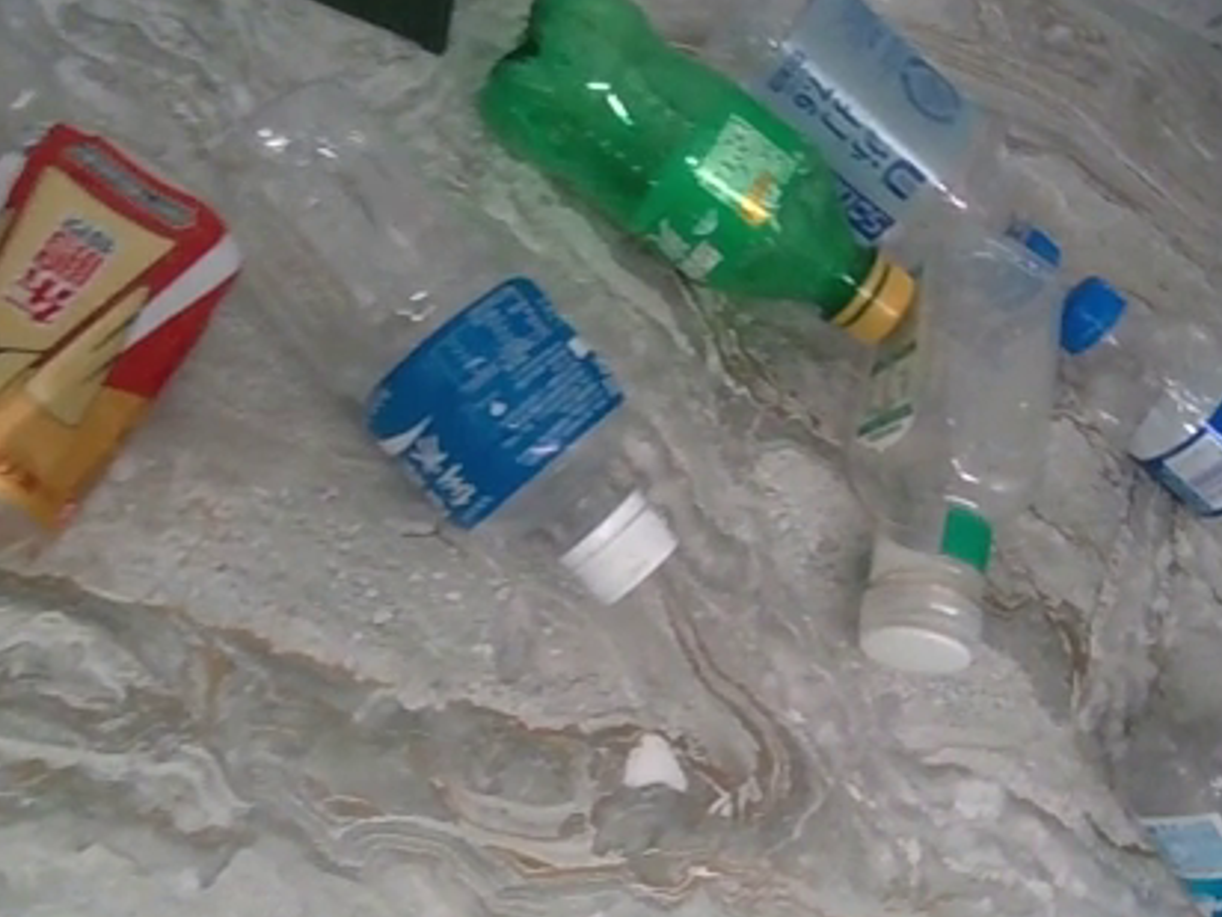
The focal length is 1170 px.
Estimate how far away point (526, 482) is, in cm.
31.8
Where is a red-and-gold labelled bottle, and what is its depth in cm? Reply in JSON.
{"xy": [22, 316], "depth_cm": 25.8}
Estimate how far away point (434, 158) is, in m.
0.389
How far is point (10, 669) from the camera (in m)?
0.292
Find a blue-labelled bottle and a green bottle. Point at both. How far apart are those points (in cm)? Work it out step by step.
Blue-labelled bottle: at (493, 399), depth ≈ 31.2 cm
Green bottle: at (689, 155), depth ≈ 37.4 cm
Offset in the image plane ≈ 10.2 cm
Depth offset = 37.4 - 31.2 = 6.2 cm
Total distance = √(offset in the image plane² + depth offset²) = √(10.2² + 6.2²) = 11.9 cm
